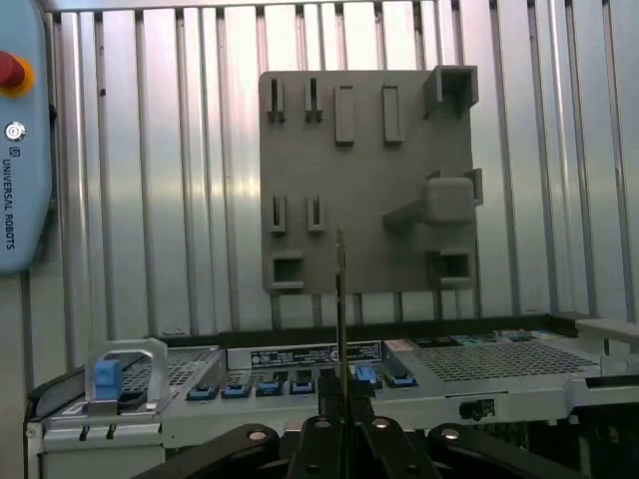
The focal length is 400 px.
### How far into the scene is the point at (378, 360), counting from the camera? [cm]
Measured from the camera, the point at (378, 360) is 36.4 cm away.

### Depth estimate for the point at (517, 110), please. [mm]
The camera is separated from the point at (517, 110) by 397 mm.

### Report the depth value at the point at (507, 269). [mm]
The point at (507, 269) lies at roughly 391 mm from the camera.

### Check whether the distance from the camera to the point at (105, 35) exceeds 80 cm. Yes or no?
No

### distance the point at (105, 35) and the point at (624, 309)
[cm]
The distance from the point at (105, 35) to the point at (624, 309) is 58.5 cm.

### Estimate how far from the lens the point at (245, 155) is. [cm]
Measured from the camera, the point at (245, 155) is 38.6 cm away.

